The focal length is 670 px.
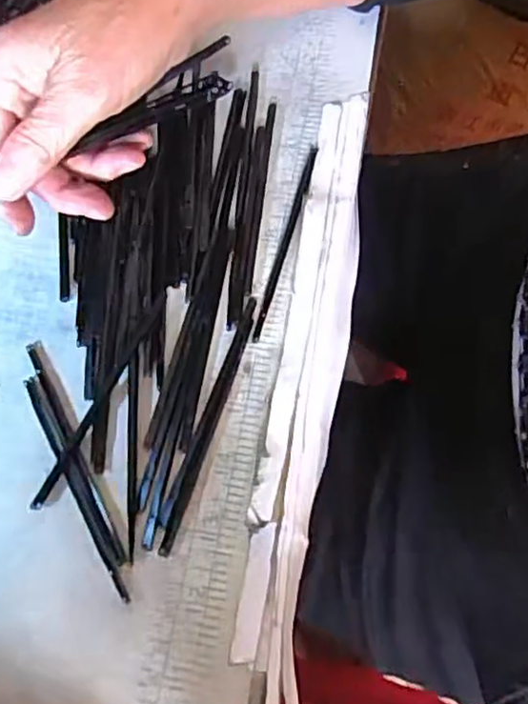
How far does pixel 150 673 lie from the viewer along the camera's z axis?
0.272m

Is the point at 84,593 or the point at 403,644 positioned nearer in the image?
the point at 84,593

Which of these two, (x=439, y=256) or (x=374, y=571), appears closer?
(x=374, y=571)

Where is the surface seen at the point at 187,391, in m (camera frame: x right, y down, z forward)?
(-0.033, 0.015, 0.292)

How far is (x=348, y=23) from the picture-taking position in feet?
1.075

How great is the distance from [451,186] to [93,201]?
12.23 inches

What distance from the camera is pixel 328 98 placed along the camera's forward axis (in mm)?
321

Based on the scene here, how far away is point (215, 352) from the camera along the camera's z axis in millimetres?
295

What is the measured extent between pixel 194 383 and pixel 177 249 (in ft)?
0.201

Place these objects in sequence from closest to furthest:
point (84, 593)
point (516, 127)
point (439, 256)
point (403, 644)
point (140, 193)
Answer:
point (84, 593), point (140, 193), point (403, 644), point (439, 256), point (516, 127)

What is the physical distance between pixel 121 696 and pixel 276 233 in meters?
0.192

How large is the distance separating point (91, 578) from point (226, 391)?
88 millimetres

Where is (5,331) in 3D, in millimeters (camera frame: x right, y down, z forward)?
(-116, -11, 306)

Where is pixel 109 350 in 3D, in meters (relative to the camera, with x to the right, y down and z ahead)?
(-0.067, -0.002, 0.295)

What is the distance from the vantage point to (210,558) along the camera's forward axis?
278mm

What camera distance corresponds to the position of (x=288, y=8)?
0.297 metres

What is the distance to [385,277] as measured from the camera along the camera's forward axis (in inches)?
20.72

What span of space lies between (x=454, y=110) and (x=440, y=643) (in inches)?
22.02

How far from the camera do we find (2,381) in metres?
0.301

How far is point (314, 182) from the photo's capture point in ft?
1.010

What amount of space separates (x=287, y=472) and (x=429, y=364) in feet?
0.917

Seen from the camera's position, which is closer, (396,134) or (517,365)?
(517,365)

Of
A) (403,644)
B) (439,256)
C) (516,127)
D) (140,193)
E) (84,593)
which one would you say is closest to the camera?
(84,593)
